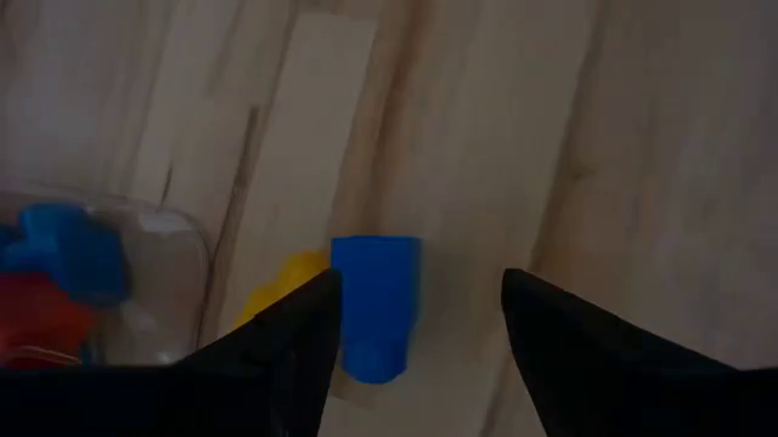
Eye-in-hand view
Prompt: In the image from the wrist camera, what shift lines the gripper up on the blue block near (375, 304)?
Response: left: 1.7 centimetres, down: 2.3 centimetres

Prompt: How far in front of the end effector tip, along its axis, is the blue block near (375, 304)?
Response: 3.0 centimetres

